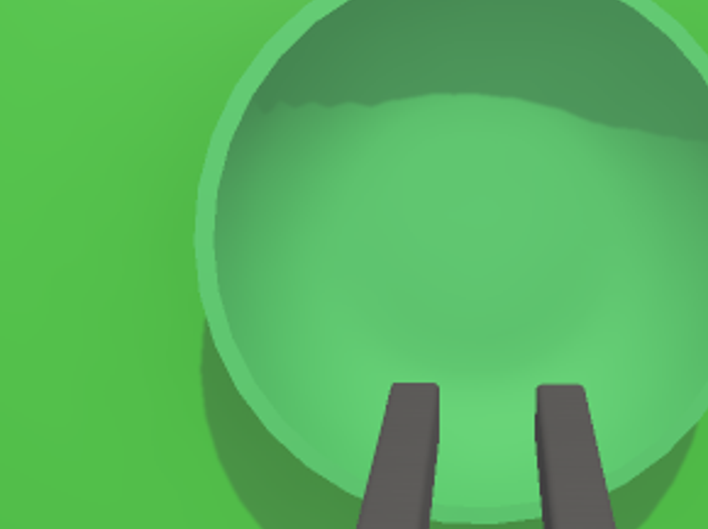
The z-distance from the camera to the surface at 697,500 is 0.18 m.
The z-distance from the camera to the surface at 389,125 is 0.17 m.
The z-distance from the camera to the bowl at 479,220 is 0.17 m.
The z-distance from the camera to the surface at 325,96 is 0.16 m.
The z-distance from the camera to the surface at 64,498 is 0.17 m.
